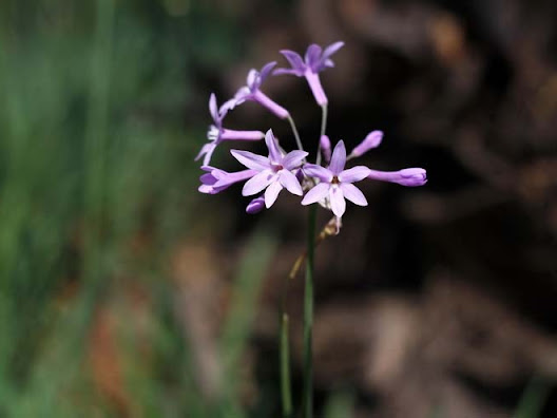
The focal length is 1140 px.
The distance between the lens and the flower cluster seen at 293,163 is 36.9 cm.
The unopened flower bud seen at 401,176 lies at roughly 37.0 cm from the camera.
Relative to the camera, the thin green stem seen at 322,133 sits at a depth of 38.6 cm.
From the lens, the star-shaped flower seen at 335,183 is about 37.3 cm away.
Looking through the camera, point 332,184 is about 37.2 cm away.
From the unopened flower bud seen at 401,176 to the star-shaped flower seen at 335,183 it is 2.1 cm.
